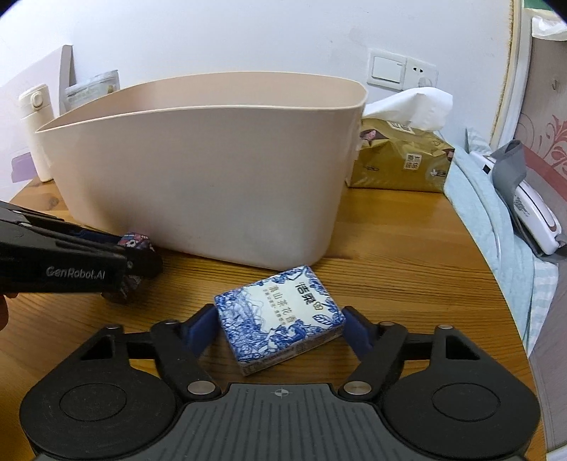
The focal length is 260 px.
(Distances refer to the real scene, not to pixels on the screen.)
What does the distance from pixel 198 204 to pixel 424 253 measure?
19.0cm

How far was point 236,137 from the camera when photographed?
112mm

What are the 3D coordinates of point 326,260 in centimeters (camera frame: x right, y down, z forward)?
(3.5, 0.8, 20.5)

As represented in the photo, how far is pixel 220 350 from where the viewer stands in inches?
5.68

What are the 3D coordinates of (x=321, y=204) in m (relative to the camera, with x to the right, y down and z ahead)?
(0.022, -0.025, 0.146)

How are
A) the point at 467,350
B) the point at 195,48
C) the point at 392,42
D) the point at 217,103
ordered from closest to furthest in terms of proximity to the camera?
the point at 467,350 < the point at 217,103 < the point at 392,42 < the point at 195,48

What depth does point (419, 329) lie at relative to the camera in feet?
0.517

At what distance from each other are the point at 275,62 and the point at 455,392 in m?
0.626

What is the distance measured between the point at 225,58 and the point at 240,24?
3.58 inches

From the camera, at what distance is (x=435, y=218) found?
254 mm

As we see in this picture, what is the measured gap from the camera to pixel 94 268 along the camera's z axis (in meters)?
0.101

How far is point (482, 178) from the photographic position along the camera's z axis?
12.13 inches

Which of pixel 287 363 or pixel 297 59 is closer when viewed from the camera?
pixel 287 363

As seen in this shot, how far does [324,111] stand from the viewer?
0.337ft

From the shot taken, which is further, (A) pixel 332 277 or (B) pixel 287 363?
(A) pixel 332 277

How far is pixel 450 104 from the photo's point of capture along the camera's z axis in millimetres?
240

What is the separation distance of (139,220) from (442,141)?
337 millimetres

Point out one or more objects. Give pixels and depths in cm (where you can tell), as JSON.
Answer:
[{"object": "cartoon-print box", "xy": [136, 239], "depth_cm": 17.0}, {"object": "white thermos bottle", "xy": [35, 131]}, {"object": "blue-and-white tissue pack", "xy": [280, 319], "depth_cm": 12.7}, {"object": "basket", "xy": [213, 170], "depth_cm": 12.9}, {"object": "gold tissue packet", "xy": [400, 160], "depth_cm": 25.9}, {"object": "wall switch", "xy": [386, 69], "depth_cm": 46.2}]
